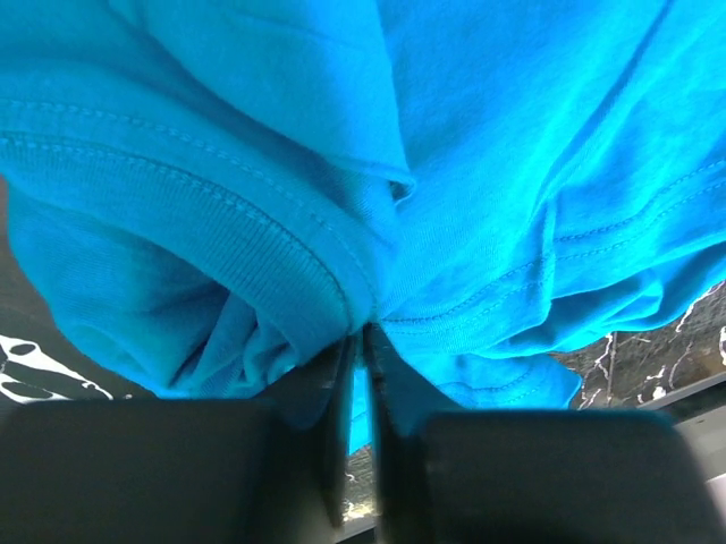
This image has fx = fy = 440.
How far does the spot at pixel <507, 152> lie from the point of view of this shot? 0.118 m
How far does the spot at pixel <373, 195> lie from the point of view of this shot? 0.112 m
How far does the spot at pixel <517, 472> lie from the point of view of this shot? 0.031 m
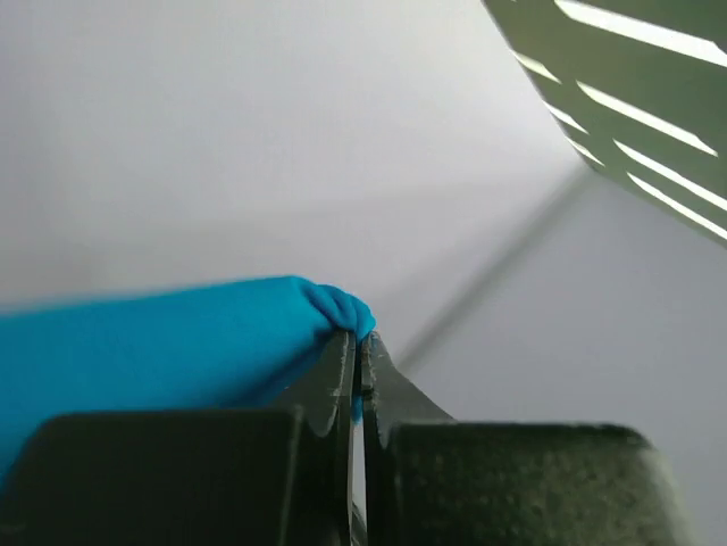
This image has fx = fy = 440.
How far does the spot at pixel <190, 163> lie from the point of view of this shot? 0.595 m
How far does the spot at pixel <242, 132> lie from the point of view of this shot? 0.594 m
How far does the spot at pixel <217, 79> lie from the point of view of this shot? 0.537 m
